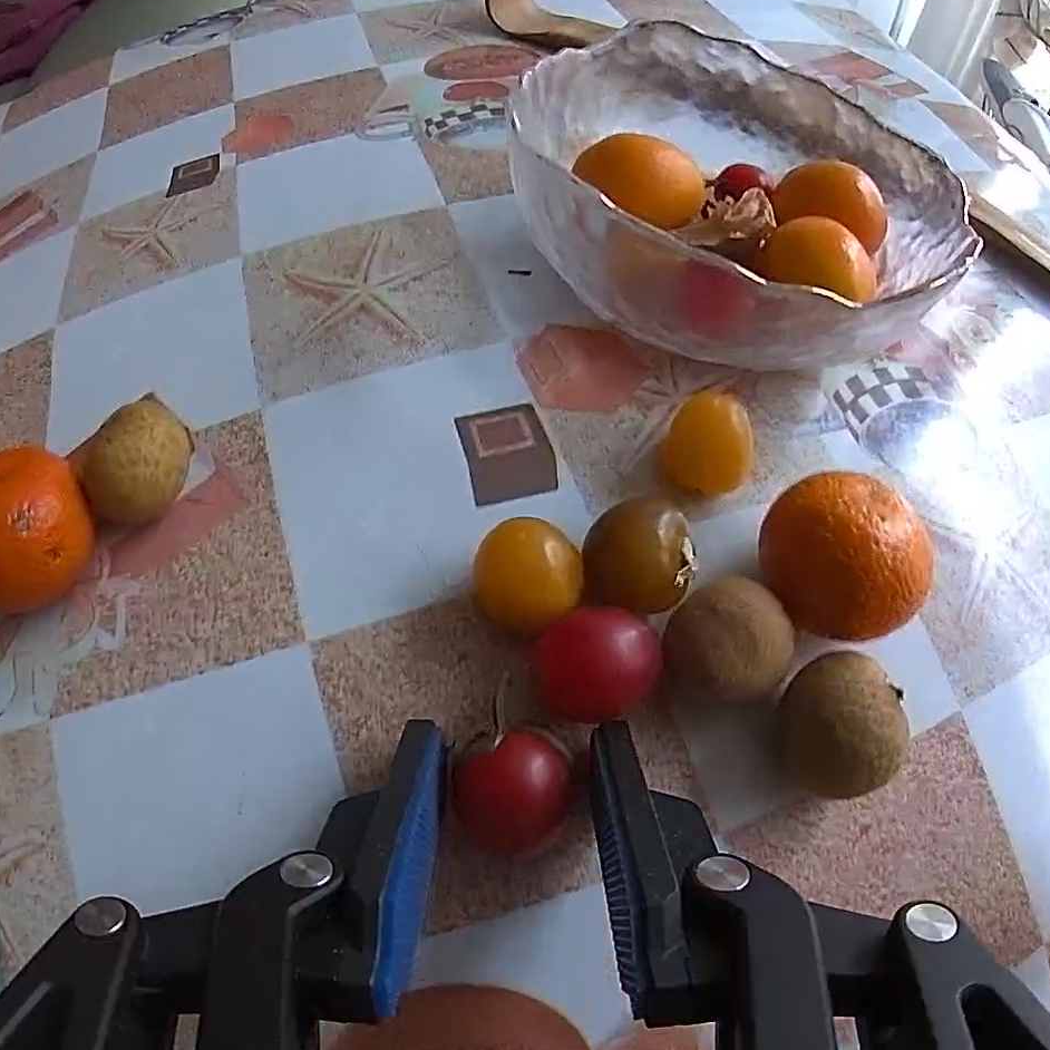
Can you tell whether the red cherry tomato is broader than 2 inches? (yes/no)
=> No
